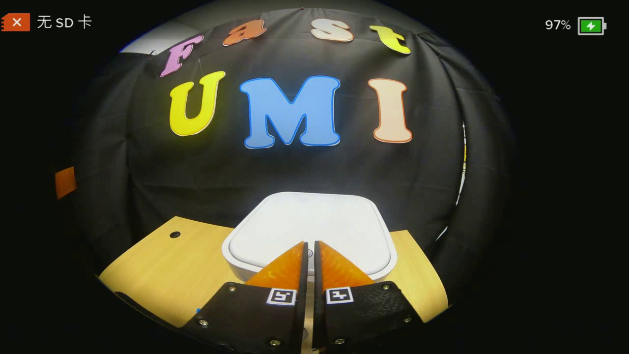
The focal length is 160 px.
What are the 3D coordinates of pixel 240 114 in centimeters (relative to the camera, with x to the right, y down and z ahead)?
(-24.3, -25.7, 45.4)

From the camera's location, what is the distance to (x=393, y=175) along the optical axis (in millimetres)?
543

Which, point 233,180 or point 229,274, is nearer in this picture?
point 229,274

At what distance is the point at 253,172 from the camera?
531mm

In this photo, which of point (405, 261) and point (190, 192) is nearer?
point (405, 261)

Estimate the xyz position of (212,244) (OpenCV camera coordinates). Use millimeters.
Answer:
(-357, 258, 438)

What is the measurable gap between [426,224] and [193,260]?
96.6 cm

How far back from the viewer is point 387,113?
46.6 cm

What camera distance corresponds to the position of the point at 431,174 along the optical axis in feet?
1.709

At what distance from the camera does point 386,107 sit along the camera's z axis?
1.502 feet

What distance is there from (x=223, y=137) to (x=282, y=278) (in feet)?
1.800

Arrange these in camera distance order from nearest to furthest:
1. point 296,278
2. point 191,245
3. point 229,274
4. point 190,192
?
point 296,278 < point 229,274 < point 191,245 < point 190,192

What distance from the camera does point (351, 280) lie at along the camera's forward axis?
0.081 meters

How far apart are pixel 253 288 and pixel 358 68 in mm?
656

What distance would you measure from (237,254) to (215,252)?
39.5 centimetres

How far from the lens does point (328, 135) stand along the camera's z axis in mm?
498

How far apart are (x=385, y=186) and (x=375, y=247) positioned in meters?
0.445

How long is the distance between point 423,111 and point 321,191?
0.552m

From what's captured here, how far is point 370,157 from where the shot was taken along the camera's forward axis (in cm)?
52.3

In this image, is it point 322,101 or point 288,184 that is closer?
point 322,101

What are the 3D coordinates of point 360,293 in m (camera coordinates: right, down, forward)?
(0.027, 0.070, 0.061)

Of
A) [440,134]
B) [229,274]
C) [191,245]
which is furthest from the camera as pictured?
[440,134]

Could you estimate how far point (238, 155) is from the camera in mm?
506
